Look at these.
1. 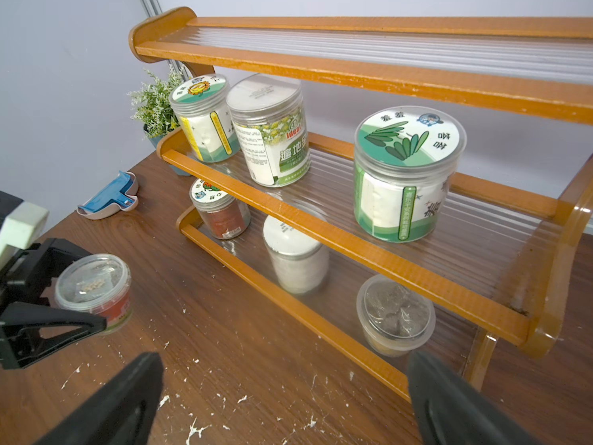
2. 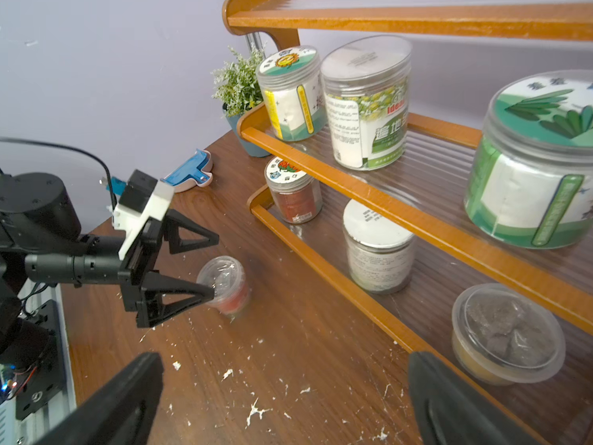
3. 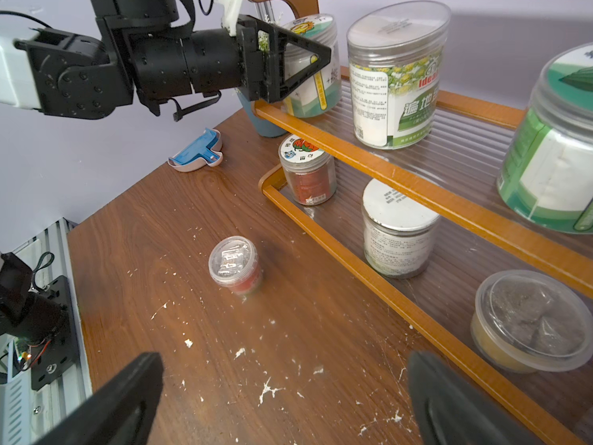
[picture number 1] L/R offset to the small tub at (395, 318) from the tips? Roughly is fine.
I'd say 5 inches to the right.

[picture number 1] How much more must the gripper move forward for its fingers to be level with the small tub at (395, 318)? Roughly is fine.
Roughly 6 inches ahead of the tips.

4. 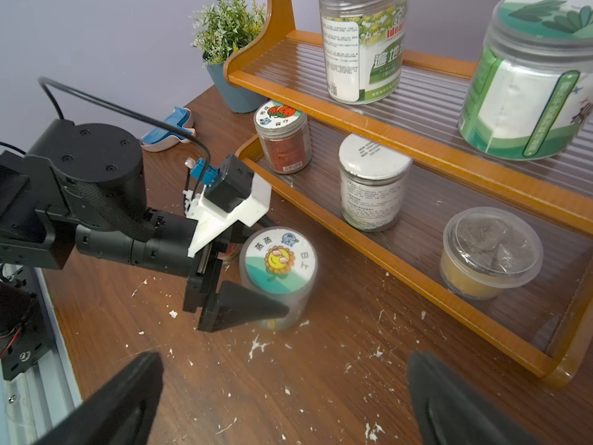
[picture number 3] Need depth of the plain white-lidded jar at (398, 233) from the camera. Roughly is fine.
Depth: 11 inches.

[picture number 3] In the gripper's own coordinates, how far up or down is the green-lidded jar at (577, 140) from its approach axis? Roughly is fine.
Go 2 inches up.

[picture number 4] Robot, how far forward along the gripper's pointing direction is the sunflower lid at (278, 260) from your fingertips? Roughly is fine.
Estimated 7 inches.

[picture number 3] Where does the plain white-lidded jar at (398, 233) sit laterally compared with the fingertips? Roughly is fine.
5 inches to the right.

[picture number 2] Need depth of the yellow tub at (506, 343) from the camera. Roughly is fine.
Maybe 9 inches.

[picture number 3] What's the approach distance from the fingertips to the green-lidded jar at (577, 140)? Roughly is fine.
Close to 4 inches.

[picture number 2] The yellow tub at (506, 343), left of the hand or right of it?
Looks like right.

